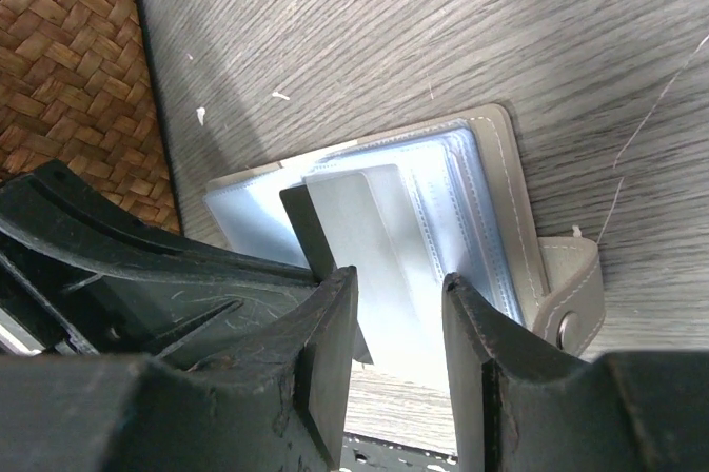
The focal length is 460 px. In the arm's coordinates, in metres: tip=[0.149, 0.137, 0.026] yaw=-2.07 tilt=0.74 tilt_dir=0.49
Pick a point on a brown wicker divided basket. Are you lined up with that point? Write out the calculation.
Brown wicker divided basket: pixel (60, 105)
Spot straight below the gripper: (422, 262)
Gap right in the picture ≈ -0.165 m
Gap up in the picture ≈ 0.040 m
Picture right, in the arm's axes = (cos(yaw), sin(yaw)) = (cos(-2.07), sin(-2.07)) = (-0.479, -0.878)
Picture up, in the arm's axes = (-sin(yaw), cos(yaw)) = (0.878, -0.479)
Move = gap right × picture right + gap up × picture up = -0.165 × (-0.479, -0.878) + 0.040 × (0.878, -0.479) = (0.114, 0.126) m
Target = tip + move = (0.149, 0.137) + (0.114, 0.126) = (0.263, 0.263) m
Distance to move = √(0.114² + 0.126²) = 0.170 m
Lined up (within 0.02 m)? 0.170 ≥ 0.02, so no
